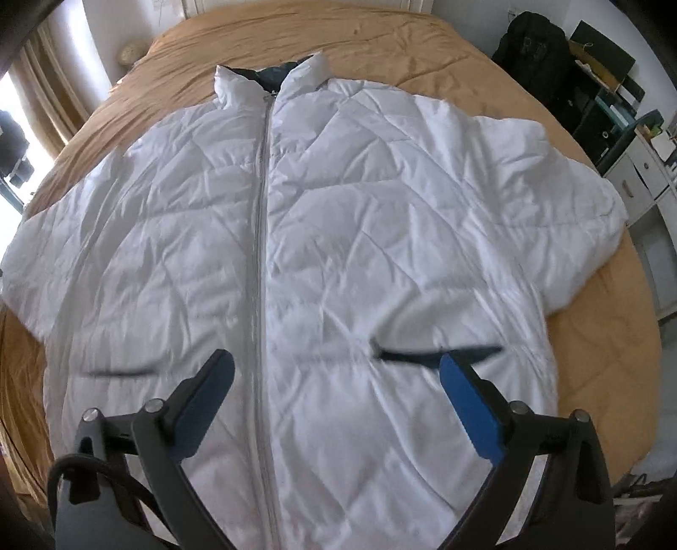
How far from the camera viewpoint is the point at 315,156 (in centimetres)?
28.8

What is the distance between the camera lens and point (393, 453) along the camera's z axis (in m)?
0.148

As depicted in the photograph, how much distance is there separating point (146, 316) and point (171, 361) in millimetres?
56

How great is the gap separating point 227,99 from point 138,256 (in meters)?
0.296

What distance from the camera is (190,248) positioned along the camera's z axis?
0.781 ft

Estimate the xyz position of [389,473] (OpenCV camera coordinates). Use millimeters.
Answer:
(43, 139, 142)

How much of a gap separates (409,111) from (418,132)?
53 millimetres

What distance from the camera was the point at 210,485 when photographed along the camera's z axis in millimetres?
138

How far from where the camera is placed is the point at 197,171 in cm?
28.4

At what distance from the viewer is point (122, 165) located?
289 millimetres

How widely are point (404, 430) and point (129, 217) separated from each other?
0.371 m

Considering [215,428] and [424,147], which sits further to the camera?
[424,147]

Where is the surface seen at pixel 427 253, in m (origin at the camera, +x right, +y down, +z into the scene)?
(0.093, -0.023, 0.234)

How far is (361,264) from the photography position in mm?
233

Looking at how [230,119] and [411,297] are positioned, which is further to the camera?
[230,119]

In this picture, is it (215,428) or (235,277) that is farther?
(235,277)

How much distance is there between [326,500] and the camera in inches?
5.43
